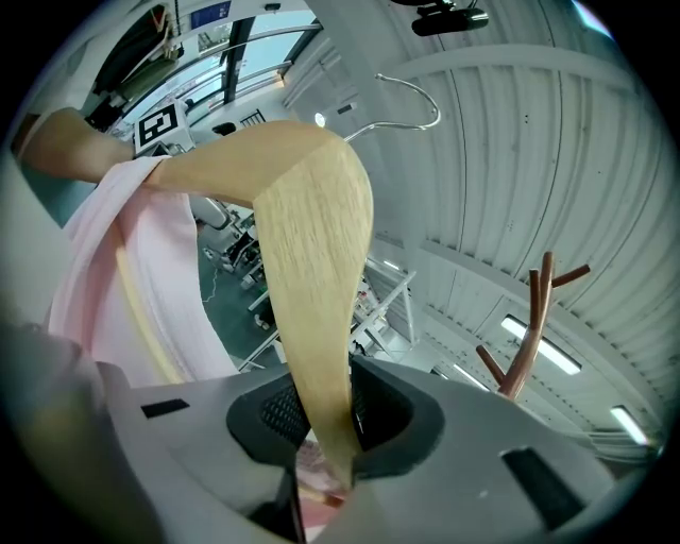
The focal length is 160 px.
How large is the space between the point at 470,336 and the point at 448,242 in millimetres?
2280

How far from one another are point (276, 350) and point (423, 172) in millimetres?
2308

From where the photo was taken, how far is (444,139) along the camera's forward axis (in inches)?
38.81

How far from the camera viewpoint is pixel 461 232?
5.078 ft

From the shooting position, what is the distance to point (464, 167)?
1.03 m

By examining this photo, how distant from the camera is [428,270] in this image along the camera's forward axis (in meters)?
2.49

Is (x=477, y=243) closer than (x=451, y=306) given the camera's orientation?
Yes

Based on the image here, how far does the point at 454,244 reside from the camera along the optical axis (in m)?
1.76

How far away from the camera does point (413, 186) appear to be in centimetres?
149.8

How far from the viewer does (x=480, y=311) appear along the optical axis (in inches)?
81.97

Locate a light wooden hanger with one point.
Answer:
[309,256]

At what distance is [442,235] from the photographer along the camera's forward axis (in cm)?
181.7

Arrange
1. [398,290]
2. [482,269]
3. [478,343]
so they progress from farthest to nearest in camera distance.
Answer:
[478,343] > [482,269] > [398,290]

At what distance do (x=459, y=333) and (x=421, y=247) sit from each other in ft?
7.35

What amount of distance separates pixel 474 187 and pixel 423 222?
0.79 metres

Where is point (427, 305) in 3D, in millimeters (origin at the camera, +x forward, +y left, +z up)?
(3370, -1995, -734)

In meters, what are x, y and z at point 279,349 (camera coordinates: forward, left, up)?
(1.425, 0.585, -0.736)

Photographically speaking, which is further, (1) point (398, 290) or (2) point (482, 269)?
(2) point (482, 269)
